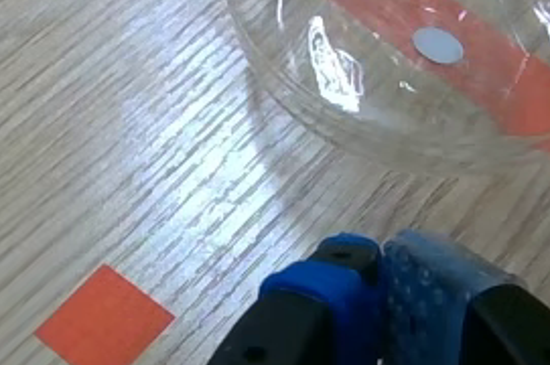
the small tape square width = 0.020 metres
